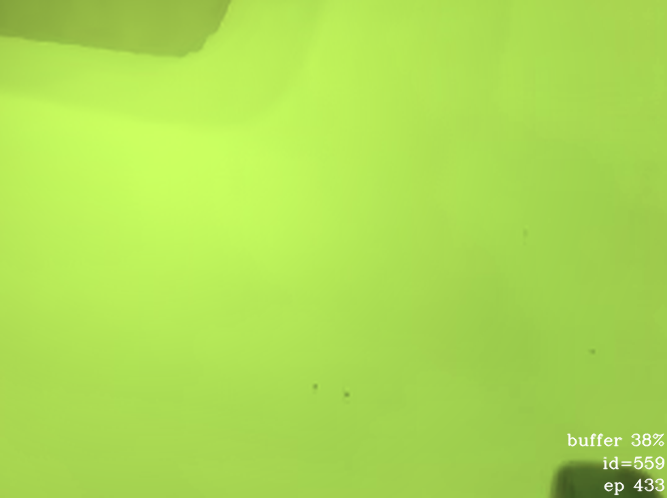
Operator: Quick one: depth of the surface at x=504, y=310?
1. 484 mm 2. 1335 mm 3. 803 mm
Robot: 1.
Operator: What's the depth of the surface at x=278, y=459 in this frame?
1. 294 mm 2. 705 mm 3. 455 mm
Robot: 3.
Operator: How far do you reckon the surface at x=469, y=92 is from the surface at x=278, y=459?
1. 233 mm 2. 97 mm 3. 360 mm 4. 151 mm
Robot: 4.
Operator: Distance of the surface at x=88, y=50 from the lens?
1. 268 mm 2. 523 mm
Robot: 2.
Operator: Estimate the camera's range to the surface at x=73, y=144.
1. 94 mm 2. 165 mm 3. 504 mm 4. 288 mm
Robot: 3.
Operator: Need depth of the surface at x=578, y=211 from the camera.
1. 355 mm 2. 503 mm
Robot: 2.
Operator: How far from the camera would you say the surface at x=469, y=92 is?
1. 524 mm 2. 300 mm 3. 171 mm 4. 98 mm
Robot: 1.
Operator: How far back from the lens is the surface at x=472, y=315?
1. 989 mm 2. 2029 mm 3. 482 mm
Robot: 3.
